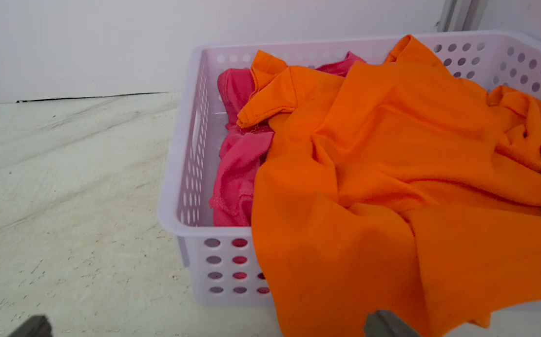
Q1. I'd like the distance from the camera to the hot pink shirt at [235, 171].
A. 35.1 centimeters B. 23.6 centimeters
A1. B.

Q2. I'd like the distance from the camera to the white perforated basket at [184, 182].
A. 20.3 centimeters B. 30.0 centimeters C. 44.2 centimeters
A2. A.

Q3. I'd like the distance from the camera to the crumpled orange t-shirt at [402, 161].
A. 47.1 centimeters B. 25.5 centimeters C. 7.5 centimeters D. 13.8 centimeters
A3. B.

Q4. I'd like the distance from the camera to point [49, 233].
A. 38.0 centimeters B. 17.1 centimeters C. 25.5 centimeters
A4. C.

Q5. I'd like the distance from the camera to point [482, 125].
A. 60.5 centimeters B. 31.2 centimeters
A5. B.

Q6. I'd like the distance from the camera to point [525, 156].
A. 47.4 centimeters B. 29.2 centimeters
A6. B.

